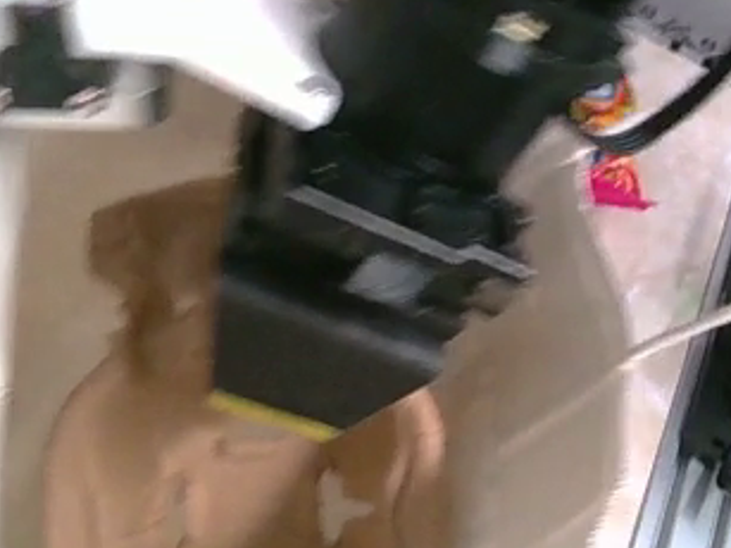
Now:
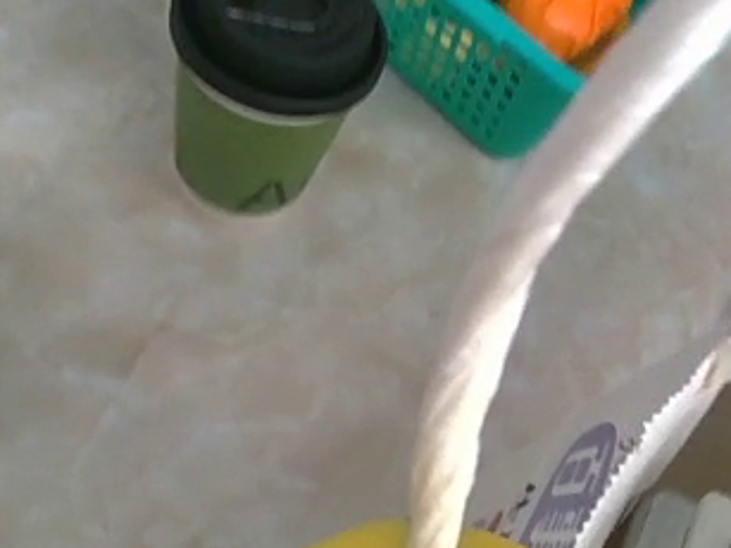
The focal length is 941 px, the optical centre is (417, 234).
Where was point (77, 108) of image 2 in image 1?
out of view
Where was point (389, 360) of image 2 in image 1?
hidden
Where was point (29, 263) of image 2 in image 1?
out of view
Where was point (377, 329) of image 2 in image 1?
out of view
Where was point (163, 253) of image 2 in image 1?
out of view
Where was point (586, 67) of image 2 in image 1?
out of view
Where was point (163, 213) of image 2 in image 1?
out of view
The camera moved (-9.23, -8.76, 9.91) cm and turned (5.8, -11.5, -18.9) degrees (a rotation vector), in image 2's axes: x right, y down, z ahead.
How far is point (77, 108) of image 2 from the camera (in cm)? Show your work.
Same point in image 1: out of view, so can't triangulate
Depth by eye ≈ 45.8 cm
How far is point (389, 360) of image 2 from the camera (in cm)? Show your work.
Same point in image 1: hidden, so can't triangulate
Depth by eye ≈ 43.8 cm
